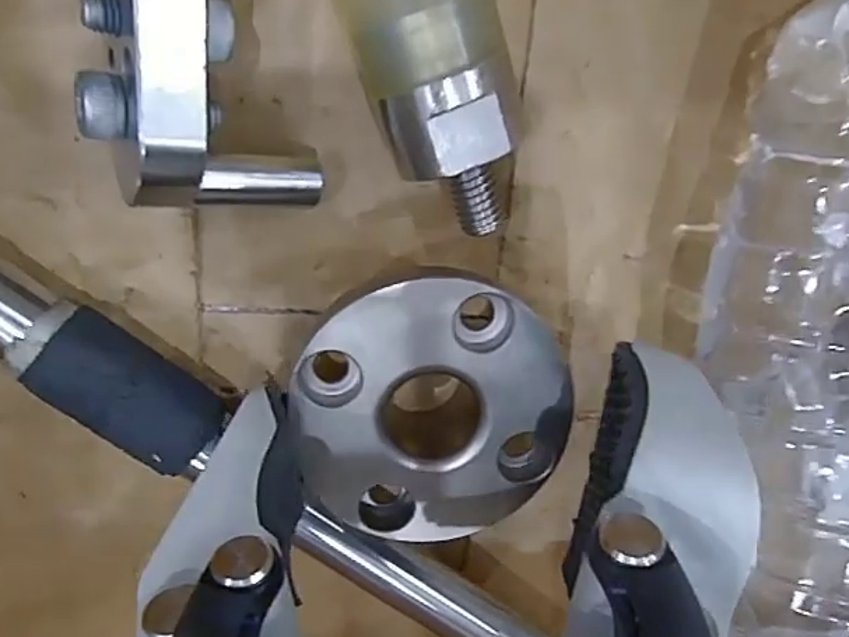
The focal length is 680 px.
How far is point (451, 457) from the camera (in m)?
0.123
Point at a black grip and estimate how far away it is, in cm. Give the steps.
Pixel: (104, 377)
Edges: (100, 436), (156, 350)
Apparent size = √((156 - 100)² + (436 - 350)²) = 103 px
Real size ≈ 1.8 cm
Distance from the camera = focal length · real size / apparent size = 680 · 1.8 / 103 = 11.9 cm
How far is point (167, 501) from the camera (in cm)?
15.0
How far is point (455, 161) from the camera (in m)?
0.109
